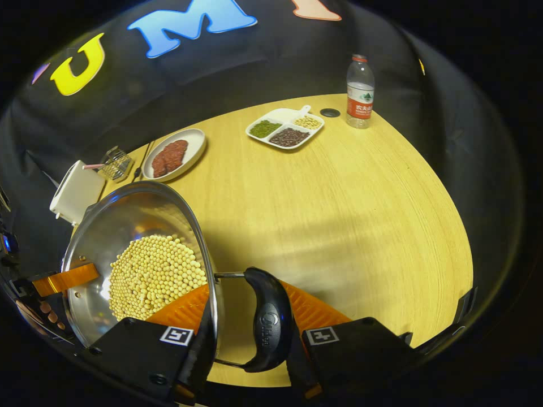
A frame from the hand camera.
The camera depth at point [213, 302] is 0.084 meters.
Point [274, 149] is at a depth of 0.382 meters.
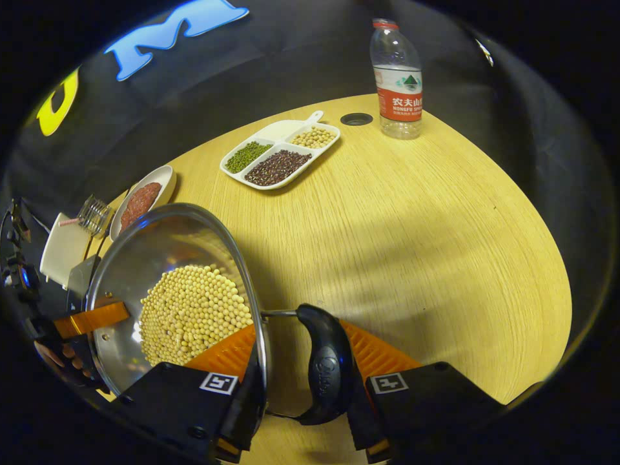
The camera depth at point [255, 101] is 0.383 meters.
Point [309, 214] is at a depth of 0.210 meters.
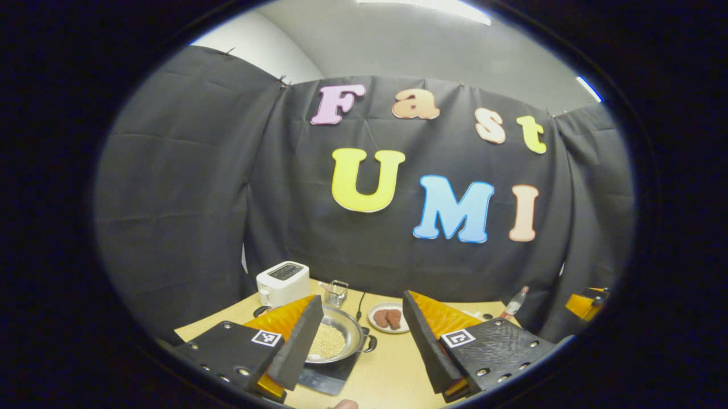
The camera depth at point [301, 94] is 0.885 meters.
Point [303, 92] is at a depth of 0.881 meters.
